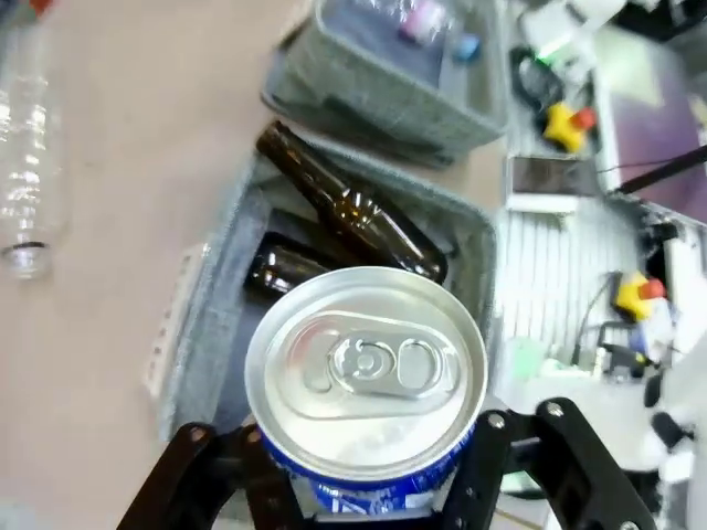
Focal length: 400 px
The surface at (552, 251) has a depth from the camera of 25.3 inches.
Of the surface at (325, 459) and the surface at (21, 275), the more distant from the viewpoint is the surface at (21, 275).
Relative to the camera, the surface at (331, 402) sits at a depth of 3.6 inches.
The distance from the camera to the surface at (270, 414) is 3.6 inches.
Taking depth into account, the surface at (331, 402) and the surface at (270, 414) are 0.6 inches apart.
